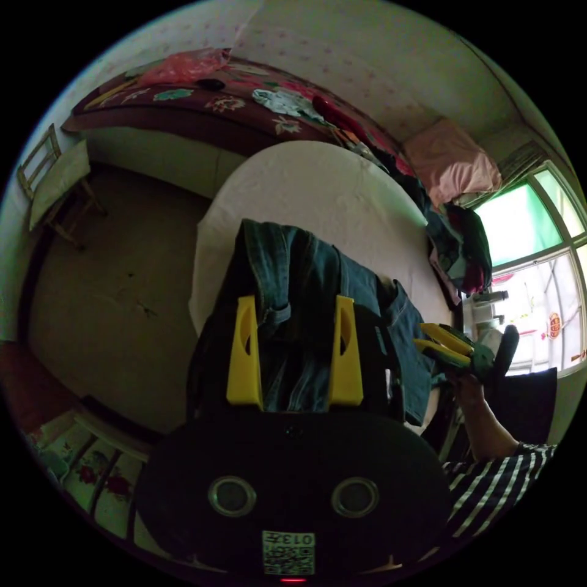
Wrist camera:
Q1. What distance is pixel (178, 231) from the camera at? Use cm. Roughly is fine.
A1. 115

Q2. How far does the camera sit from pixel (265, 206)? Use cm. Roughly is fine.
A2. 36

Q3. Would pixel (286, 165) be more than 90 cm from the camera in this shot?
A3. no

